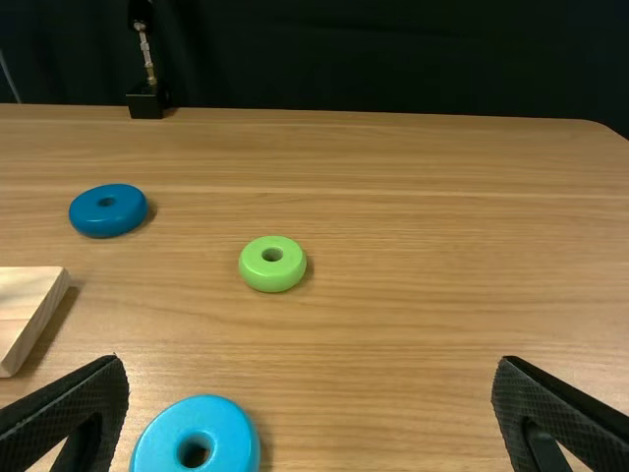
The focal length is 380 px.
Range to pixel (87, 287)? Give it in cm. 29.6 centimetres
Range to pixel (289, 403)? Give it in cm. 22.9 centimetres
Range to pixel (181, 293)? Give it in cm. 29.4 centimetres
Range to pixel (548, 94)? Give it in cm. 67.0 centimetres
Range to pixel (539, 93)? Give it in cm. 67.0 centimetres
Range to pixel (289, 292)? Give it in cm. 29.8 centimetres
